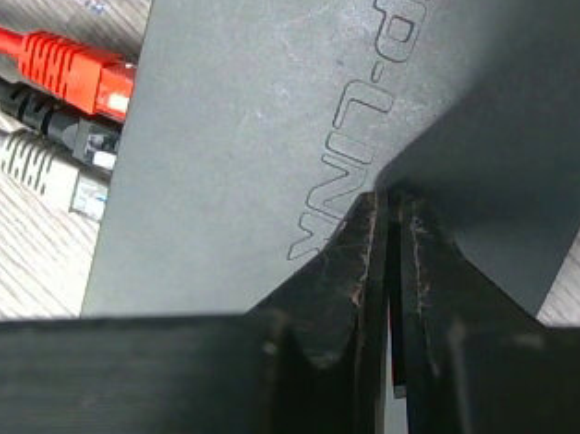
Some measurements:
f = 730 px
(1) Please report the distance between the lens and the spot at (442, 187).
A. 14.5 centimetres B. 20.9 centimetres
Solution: A.
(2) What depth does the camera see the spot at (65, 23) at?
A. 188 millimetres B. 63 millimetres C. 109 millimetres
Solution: A.
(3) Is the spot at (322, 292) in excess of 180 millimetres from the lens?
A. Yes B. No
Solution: B.
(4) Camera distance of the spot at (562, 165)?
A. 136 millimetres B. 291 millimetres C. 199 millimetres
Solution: A.
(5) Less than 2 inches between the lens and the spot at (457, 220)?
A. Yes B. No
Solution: B.
